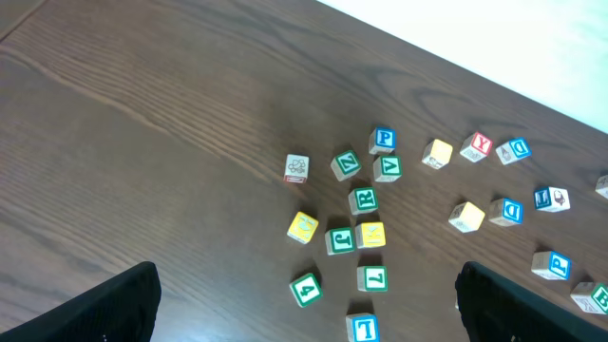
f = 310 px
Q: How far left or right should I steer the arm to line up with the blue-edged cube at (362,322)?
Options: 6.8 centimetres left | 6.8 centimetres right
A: 6.8 centimetres right
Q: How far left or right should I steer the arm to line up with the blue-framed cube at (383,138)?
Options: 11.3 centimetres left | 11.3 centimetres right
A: 11.3 centimetres right
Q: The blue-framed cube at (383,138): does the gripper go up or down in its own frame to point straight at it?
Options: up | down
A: down
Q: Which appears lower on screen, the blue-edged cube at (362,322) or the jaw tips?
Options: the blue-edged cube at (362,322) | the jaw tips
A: the blue-edged cube at (362,322)
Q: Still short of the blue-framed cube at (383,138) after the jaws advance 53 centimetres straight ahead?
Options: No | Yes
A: No
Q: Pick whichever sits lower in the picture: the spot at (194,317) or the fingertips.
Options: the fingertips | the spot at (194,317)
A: the spot at (194,317)
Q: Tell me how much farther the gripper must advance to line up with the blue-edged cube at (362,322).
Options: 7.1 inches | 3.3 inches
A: 7.1 inches
